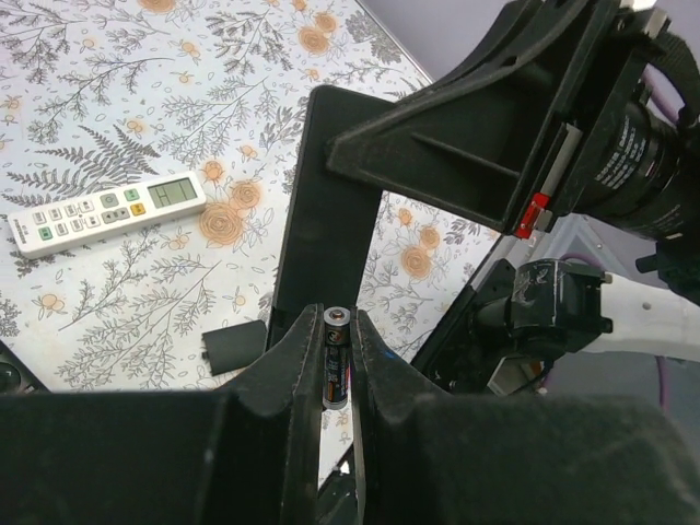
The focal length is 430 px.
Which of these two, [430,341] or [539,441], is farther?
[430,341]

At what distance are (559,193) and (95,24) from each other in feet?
1.506

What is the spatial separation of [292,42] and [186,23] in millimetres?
122

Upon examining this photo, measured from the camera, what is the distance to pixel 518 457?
0.031m

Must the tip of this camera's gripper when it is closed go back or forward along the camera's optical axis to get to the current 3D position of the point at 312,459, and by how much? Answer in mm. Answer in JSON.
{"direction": "back", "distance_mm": 50}

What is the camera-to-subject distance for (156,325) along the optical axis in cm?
35.9

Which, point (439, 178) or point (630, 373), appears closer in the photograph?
point (439, 178)

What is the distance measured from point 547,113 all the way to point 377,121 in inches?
2.68

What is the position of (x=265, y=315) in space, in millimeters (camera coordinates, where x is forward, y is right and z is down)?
(401, -71, 46)

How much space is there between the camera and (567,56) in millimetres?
164

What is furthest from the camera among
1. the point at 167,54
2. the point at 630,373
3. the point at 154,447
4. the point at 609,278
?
the point at 630,373

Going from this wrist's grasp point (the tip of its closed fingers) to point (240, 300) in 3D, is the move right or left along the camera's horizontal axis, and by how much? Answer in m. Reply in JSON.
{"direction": "left", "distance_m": 0.092}

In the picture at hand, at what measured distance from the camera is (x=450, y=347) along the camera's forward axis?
18.58 inches

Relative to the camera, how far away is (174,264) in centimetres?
38.0

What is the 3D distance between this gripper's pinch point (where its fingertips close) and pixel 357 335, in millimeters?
36

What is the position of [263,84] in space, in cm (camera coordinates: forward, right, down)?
(47.8, -8.8, -20.3)

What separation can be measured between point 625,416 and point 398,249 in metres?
0.458

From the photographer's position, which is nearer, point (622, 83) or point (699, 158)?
point (622, 83)

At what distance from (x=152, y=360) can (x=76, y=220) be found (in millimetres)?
127

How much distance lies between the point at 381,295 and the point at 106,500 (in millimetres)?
434

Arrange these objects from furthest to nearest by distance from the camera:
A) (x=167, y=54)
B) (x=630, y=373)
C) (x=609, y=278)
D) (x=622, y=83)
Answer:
(x=630, y=373), (x=167, y=54), (x=609, y=278), (x=622, y=83)

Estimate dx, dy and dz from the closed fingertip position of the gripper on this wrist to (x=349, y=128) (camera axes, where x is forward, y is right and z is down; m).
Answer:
(0.018, 0.004, -0.072)

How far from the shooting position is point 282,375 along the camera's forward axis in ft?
0.283

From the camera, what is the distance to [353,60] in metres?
0.548

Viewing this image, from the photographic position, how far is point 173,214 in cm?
38.1

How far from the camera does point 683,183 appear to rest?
205 mm

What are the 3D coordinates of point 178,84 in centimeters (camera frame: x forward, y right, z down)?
(43.5, -16.6, -18.6)
